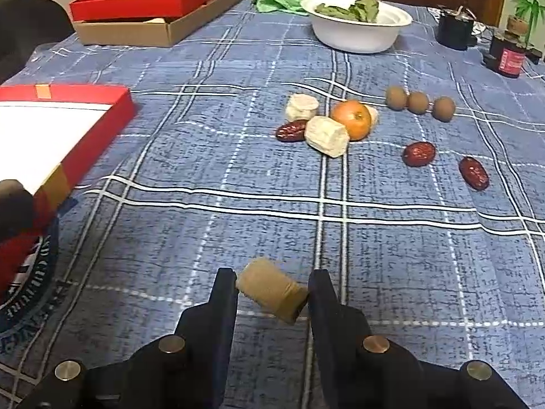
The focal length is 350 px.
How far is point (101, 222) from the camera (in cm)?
21.9
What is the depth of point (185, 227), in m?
0.216
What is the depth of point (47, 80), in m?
0.397
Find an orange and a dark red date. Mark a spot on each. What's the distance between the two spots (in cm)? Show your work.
Orange: at (351, 115), depth ≈ 26.3 cm
Dark red date: at (472, 170), depth ≈ 23.3 cm
Difference across the image ≈ 10.2 cm
Depth difference = 26.3 - 23.3 = 3.0 cm
Distance = √(difference across the image² + depth difference²) = √(10.2² + 3.0²) = 10.6 cm
